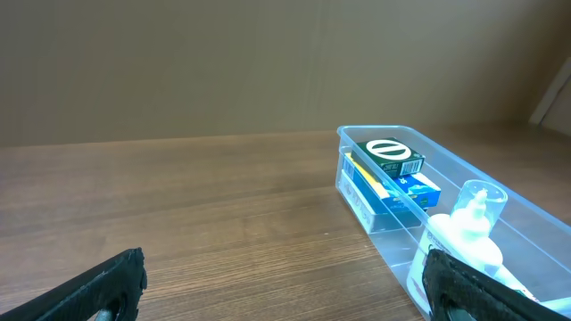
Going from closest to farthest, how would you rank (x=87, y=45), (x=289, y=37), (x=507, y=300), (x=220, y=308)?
(x=507, y=300)
(x=220, y=308)
(x=87, y=45)
(x=289, y=37)

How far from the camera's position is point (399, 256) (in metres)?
0.316

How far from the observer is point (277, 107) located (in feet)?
2.015

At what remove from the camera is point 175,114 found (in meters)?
0.559

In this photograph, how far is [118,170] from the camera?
0.462 m

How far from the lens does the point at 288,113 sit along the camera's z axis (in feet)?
2.066

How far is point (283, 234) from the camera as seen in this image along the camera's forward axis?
0.366 meters

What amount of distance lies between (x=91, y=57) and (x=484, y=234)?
587mm

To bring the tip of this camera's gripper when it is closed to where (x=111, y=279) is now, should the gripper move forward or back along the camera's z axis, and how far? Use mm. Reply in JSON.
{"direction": "back", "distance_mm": 18}

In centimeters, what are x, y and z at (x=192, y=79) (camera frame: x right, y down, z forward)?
(-17.5, -15.2, 53.7)

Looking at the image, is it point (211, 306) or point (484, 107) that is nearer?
point (211, 306)

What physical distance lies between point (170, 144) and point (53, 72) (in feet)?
0.701

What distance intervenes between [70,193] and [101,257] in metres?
0.150

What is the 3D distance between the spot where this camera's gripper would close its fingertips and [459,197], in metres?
0.213

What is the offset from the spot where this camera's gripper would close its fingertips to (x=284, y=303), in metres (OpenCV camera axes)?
(-0.002, 0.104, 0.184)

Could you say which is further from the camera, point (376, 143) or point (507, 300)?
point (376, 143)

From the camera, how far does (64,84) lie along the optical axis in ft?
1.577

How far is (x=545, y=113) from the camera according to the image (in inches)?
32.53

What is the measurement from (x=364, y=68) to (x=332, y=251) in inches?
17.08

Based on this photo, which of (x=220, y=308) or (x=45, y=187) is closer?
(x=220, y=308)

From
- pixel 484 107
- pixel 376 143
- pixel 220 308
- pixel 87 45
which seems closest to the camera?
pixel 220 308

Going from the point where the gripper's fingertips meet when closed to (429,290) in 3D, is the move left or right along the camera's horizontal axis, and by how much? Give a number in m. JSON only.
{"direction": "right", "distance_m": 0.046}

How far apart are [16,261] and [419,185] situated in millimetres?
453

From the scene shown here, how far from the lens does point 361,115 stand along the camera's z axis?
27.03 inches

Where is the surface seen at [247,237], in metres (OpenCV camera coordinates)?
(-0.048, 0.094, 0.356)

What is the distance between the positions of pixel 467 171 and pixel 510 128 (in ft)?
2.038

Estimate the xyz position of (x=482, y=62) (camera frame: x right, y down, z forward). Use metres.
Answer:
(0.485, -0.244, 0.711)
